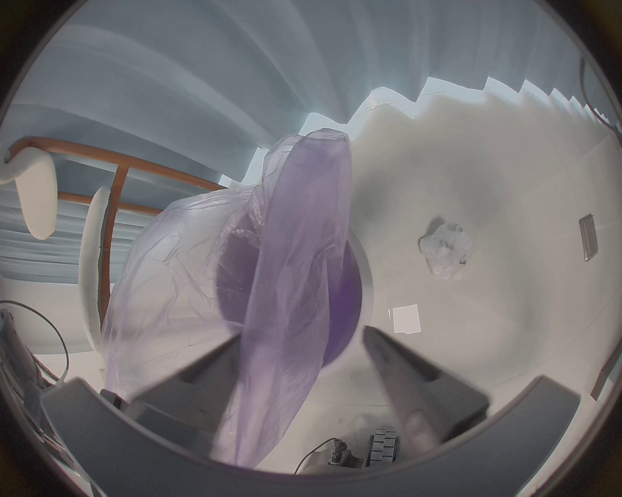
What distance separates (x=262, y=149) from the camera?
52.2 centimetres

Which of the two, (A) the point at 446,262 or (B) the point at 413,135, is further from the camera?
(B) the point at 413,135

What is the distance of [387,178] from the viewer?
0.365m

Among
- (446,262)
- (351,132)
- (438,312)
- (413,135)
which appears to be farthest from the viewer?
(351,132)

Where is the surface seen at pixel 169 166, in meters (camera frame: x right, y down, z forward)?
(-0.390, -0.227, 0.351)

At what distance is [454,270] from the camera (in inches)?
9.75

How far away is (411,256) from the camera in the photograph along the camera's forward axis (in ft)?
1.091

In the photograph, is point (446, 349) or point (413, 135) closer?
point (446, 349)

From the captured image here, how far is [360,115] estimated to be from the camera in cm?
40.4

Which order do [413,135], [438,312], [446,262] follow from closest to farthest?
[446,262]
[438,312]
[413,135]

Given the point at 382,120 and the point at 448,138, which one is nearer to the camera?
the point at 448,138

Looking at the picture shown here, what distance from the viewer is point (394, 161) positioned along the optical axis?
0.359m

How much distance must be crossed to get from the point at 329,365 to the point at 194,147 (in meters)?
0.553

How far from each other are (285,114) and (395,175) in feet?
1.079

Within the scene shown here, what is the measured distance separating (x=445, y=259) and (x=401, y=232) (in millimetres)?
113

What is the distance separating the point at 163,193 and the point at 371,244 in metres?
0.789

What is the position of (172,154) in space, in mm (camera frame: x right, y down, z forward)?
(-370, -251, 331)

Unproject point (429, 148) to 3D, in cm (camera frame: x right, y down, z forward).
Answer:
(29.4, -24.6, 32.0)

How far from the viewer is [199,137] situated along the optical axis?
34.6 centimetres

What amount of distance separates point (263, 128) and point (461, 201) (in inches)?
19.67

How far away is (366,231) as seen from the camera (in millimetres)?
381

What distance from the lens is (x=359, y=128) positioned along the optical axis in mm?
404

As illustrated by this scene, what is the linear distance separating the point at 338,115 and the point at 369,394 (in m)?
0.726
